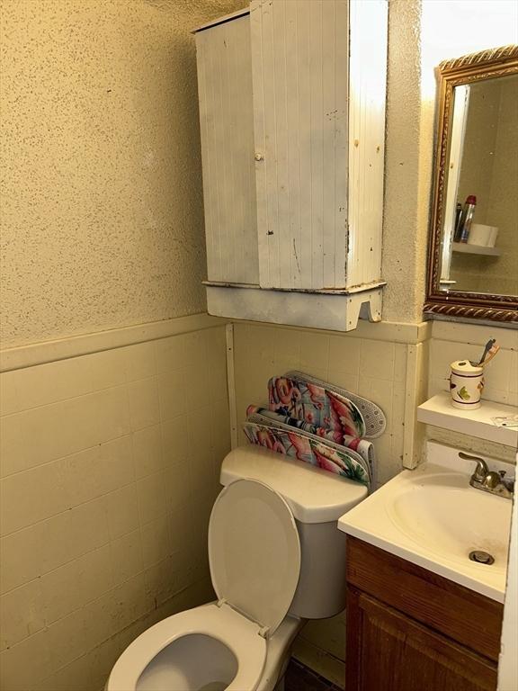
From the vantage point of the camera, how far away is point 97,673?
4.81 ft

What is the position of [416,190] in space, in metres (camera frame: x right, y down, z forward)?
(0.39, -0.38, 1.19)

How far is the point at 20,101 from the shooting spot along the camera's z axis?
3.67ft

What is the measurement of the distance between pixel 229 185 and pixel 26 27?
0.58m

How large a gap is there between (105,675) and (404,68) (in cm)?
190

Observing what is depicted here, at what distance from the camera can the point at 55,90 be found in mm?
1171

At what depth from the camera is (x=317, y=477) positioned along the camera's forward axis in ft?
4.52

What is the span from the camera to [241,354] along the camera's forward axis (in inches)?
66.8

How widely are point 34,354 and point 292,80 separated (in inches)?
35.8

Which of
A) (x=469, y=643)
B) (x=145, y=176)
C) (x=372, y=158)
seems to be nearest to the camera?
(x=469, y=643)

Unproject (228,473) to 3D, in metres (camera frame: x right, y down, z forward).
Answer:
(-0.09, 0.38, 1.44)

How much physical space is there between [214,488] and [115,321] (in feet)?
2.43

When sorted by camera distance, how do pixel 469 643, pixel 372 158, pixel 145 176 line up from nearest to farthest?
pixel 469 643
pixel 372 158
pixel 145 176

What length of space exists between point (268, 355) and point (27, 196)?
0.84 meters

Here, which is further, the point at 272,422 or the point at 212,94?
the point at 272,422

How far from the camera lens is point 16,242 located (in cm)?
116

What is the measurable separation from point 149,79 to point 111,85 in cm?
13

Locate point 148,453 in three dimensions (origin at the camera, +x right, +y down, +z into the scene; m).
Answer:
(-0.35, 0.34, 1.52)

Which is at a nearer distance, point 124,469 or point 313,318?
point 313,318

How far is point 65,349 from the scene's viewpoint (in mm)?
1271

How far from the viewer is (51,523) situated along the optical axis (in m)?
1.31

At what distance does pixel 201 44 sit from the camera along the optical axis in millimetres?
1283
